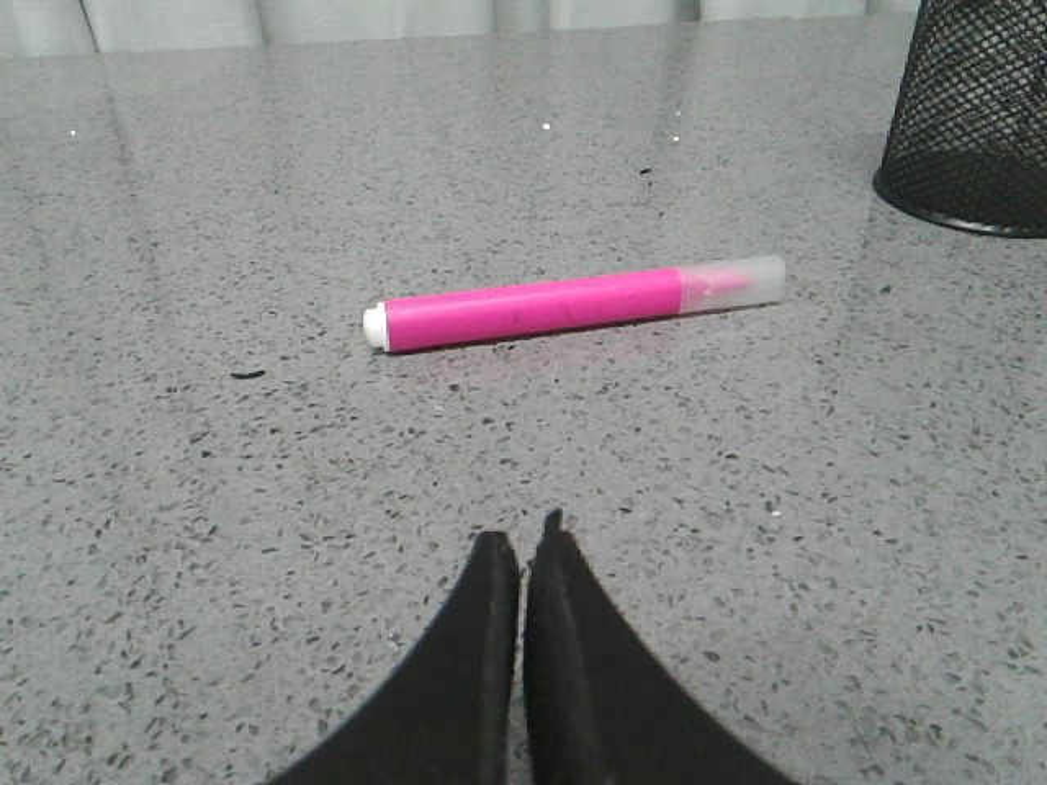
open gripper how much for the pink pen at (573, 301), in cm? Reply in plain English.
The pink pen at (573, 301) is roughly 1.6 centimetres across.
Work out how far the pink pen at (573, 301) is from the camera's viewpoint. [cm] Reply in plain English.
The pink pen at (573, 301) is at a depth of 24.4 centimetres.
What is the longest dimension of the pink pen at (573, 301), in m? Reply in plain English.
Tip to tip, the pink pen at (573, 301) measures about 0.136 metres.
